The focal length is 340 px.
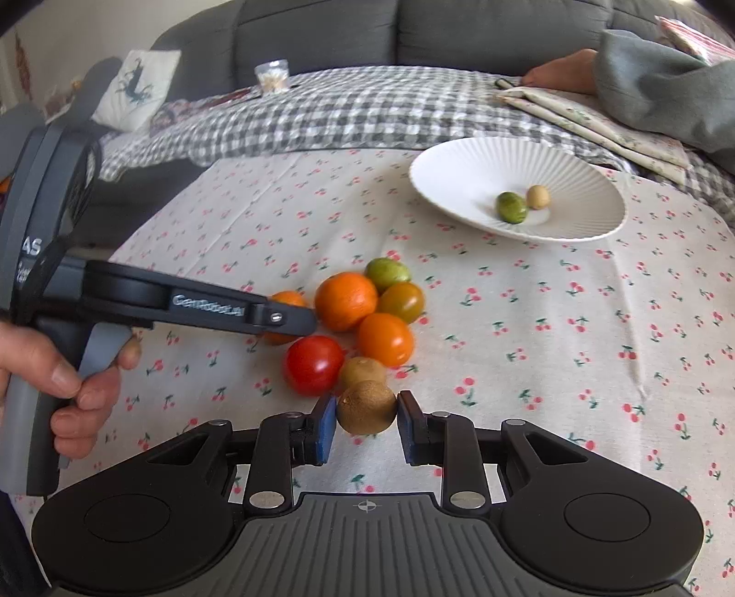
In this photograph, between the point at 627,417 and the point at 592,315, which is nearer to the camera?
the point at 627,417

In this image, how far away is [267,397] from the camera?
0.214 m

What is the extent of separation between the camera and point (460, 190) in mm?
327

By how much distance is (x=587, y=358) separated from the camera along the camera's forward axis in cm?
19.6

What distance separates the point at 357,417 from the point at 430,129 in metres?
0.428

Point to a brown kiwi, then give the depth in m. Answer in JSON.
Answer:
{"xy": [366, 407], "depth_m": 0.129}

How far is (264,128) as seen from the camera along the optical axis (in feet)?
1.643

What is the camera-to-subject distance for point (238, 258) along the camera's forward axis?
32.7cm

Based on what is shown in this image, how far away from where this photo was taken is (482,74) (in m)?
0.663

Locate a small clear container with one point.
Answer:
(272,76)

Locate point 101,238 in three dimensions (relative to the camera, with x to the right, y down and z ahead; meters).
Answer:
(-1.022, -0.303, 0.992)

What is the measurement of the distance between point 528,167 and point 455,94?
9.09 inches

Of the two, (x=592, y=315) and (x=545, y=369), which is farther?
(x=592, y=315)

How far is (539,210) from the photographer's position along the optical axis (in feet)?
1.002

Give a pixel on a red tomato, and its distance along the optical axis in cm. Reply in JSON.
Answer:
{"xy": [313, 364], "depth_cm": 19.5}

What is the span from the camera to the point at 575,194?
29.6 cm

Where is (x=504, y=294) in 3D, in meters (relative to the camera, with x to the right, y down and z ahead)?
(0.103, -0.018, 0.246)

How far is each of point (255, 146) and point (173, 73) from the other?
0.975m

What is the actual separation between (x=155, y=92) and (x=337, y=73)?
80.8 cm

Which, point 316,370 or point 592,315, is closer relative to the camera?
point 316,370
